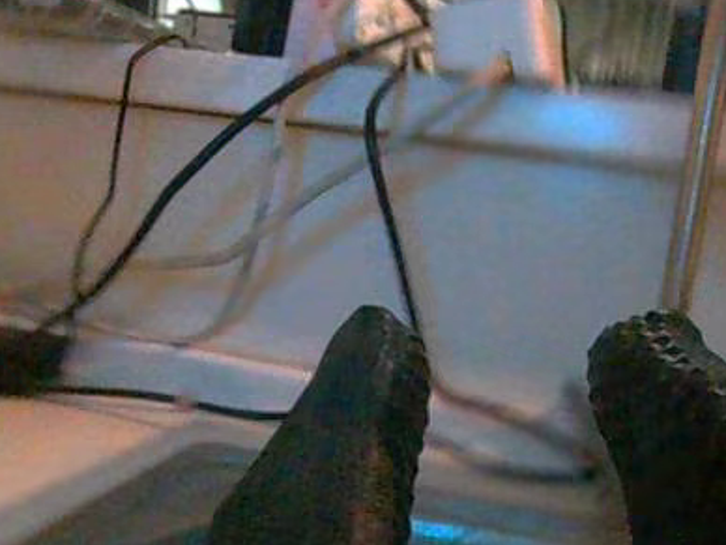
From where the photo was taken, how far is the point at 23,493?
0.404m

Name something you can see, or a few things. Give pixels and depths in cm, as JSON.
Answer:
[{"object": "faucet", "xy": [706, 118], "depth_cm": 38.2}]

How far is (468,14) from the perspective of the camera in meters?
0.429

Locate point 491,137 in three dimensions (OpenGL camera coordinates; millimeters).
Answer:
(77, 80, -448)

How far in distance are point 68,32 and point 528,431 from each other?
1.289 feet

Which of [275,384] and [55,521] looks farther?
[275,384]

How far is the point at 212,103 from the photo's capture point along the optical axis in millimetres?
505

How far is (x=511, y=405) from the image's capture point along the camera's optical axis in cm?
48.1

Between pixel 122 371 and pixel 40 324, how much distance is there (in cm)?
6.9

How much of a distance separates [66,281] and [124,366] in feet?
0.238

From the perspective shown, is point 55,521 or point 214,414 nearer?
point 55,521

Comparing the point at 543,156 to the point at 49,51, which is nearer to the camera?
the point at 543,156

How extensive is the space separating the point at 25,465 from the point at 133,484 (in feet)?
0.206

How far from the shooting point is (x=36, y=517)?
0.381m

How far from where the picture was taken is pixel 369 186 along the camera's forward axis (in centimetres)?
49.2

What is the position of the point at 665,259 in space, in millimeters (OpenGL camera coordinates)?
(179, 8, -430)

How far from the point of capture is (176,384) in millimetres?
554

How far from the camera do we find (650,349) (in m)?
0.090
